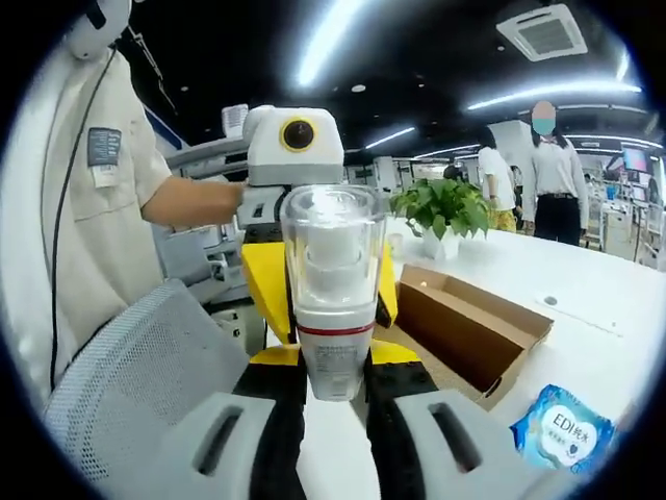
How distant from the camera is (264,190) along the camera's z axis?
0.157 meters

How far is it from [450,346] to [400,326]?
13.0cm

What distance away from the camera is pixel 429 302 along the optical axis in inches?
13.61

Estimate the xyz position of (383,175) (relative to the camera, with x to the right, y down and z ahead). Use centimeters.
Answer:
(125.4, -179.3, 526.7)

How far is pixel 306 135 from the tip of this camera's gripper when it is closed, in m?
0.140

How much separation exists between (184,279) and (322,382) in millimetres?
2167

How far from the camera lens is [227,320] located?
1.912 meters

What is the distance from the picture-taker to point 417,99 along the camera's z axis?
3.022m

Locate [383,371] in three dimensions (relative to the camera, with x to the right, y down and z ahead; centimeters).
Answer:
(1.9, 4.8, 7.3)

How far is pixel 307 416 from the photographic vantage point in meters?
0.237

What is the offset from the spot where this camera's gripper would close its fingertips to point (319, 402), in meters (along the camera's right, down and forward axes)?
(-0.032, 0.173, 0.133)

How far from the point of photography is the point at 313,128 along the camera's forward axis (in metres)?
0.145

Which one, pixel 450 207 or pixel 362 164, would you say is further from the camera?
pixel 362 164

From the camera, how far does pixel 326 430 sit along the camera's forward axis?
210 millimetres

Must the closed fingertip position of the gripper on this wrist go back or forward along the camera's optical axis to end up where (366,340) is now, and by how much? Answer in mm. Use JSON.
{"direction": "back", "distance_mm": 53}

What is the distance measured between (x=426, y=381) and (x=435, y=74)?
142.93 inches

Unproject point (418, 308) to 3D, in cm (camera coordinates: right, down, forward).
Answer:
(15.6, 11.5, 37.2)

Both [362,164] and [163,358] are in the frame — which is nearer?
[163,358]

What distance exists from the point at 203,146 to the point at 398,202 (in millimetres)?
2160

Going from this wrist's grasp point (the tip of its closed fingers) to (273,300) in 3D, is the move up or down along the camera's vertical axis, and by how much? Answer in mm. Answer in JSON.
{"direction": "up", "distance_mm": 36}

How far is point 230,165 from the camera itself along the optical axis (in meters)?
3.150

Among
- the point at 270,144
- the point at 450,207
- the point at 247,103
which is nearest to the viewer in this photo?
the point at 270,144

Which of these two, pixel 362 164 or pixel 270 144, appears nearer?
pixel 270 144

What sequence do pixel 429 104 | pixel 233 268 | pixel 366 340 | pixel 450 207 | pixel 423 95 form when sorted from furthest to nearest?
pixel 429 104, pixel 423 95, pixel 233 268, pixel 450 207, pixel 366 340

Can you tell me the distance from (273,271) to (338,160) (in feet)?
0.373

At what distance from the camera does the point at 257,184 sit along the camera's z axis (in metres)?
0.158

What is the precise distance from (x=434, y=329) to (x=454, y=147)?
19.673ft
